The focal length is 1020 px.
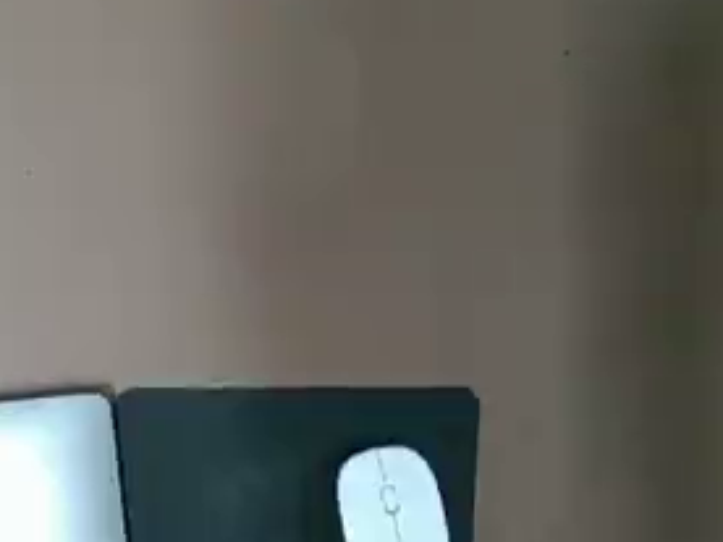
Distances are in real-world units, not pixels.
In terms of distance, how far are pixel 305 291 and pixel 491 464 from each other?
0.150 metres

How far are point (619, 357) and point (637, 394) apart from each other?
25mm

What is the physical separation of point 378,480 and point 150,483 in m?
0.128

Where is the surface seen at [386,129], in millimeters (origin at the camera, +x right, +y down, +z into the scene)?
(11, -76, 581)

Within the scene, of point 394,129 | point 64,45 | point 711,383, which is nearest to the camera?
point 64,45

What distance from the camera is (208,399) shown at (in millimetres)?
565

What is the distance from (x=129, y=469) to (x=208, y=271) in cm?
12.1

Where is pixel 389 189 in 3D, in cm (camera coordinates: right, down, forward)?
(1.3, -4.4, 58.3)

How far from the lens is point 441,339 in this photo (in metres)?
0.594

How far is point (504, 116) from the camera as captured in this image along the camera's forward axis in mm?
595

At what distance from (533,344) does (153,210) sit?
0.753ft

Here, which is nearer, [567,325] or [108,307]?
[108,307]

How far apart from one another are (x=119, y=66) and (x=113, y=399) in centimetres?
18.1

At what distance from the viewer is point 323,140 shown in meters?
0.573

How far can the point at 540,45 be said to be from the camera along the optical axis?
0.597m

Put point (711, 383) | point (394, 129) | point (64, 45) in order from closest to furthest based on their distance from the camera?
point (64, 45), point (394, 129), point (711, 383)

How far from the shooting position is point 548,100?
60.0 cm

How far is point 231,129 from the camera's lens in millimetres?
562

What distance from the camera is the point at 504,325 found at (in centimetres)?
60.2

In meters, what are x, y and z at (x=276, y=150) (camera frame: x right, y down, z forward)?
(-0.048, -0.065, 0.568)

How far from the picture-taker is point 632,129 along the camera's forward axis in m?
0.611

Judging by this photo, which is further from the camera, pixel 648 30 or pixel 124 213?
pixel 648 30

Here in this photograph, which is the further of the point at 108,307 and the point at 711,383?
the point at 711,383
